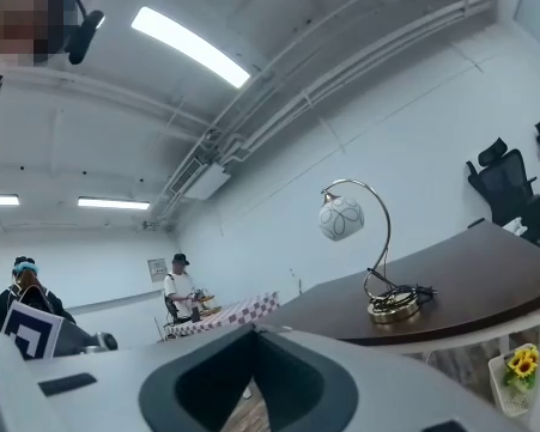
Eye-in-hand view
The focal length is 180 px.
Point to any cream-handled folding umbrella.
Not found.
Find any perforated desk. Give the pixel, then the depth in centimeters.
Not in view.
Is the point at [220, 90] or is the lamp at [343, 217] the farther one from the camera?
The point at [220, 90].
